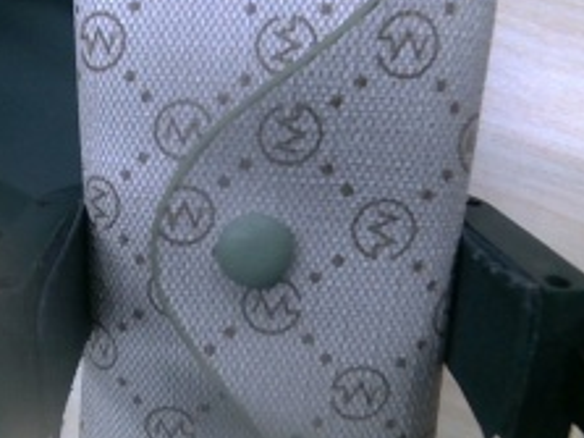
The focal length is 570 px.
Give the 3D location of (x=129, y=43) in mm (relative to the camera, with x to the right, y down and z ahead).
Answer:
(-20, -22, 68)

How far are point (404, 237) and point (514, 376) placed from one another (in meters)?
0.02

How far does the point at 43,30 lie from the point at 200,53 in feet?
0.50

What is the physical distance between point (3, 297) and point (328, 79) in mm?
46

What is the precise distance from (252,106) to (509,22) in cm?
12.5

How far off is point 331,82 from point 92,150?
33mm

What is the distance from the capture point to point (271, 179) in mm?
72

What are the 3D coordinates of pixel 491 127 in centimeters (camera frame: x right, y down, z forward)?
(5.6, -2.6, 17.2)

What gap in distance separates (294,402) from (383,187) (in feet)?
0.10

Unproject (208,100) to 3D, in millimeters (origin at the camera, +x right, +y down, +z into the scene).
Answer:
(-11, -15, 70)

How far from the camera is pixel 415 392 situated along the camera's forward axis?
83mm

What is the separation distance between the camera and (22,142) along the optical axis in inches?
7.75

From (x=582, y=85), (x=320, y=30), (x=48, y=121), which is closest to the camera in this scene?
(x=320, y=30)

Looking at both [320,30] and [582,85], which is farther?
[582,85]

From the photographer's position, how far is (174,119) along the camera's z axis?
2.79 inches

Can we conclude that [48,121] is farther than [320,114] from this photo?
Yes

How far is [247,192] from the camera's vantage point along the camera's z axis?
73 mm

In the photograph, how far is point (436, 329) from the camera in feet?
0.27

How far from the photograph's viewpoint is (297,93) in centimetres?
6.9

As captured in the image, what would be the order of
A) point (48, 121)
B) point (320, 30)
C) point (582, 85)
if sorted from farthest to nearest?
point (48, 121) > point (582, 85) > point (320, 30)

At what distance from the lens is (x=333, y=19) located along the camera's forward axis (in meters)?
0.07

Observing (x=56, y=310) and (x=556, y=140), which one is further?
(x=556, y=140)

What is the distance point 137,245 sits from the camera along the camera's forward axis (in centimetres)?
7.5
